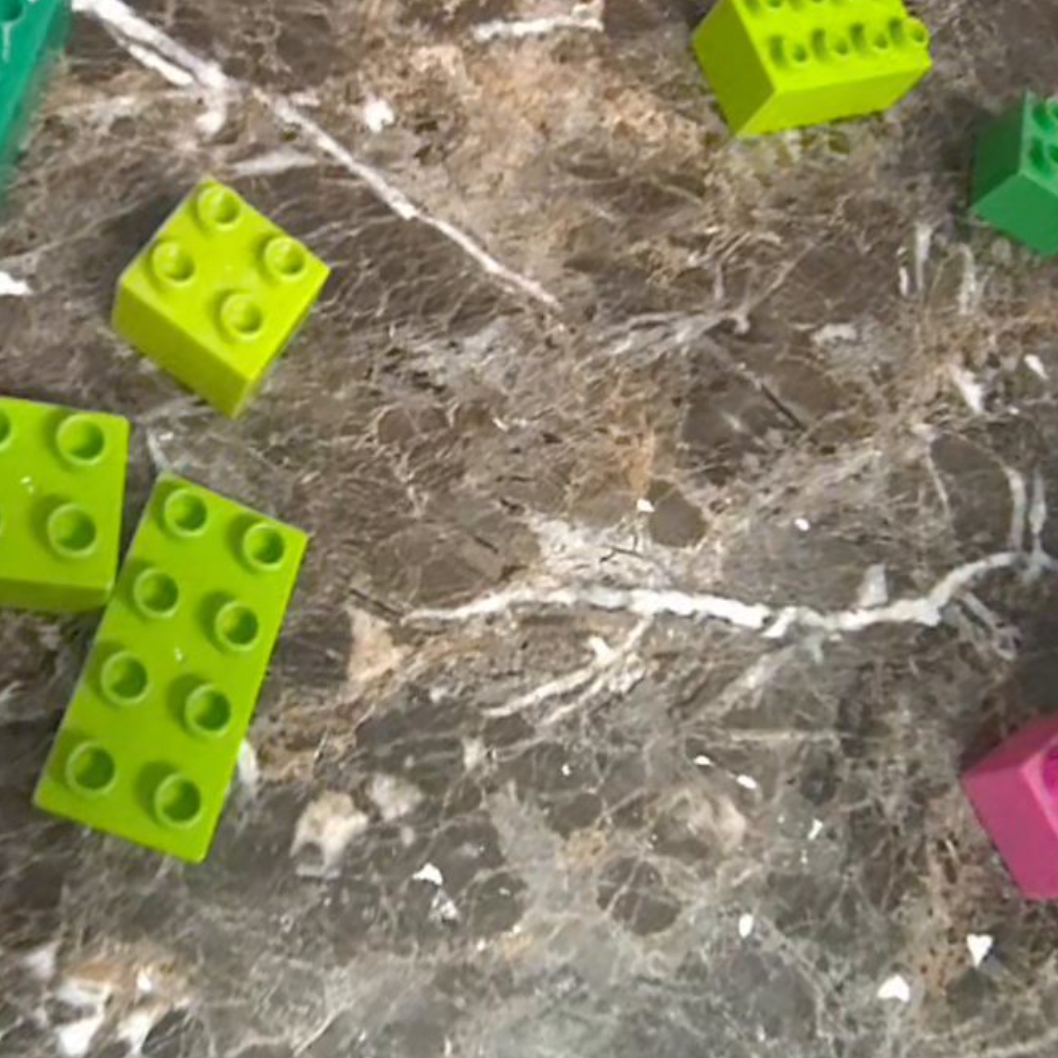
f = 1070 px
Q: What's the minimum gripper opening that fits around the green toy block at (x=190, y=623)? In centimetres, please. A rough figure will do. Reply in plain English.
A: To grasp the green toy block at (x=190, y=623), the gripper must open about 3 centimetres.
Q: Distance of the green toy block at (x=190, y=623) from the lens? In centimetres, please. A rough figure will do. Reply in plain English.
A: The z-distance from the camera to the green toy block at (x=190, y=623) is 20 centimetres.
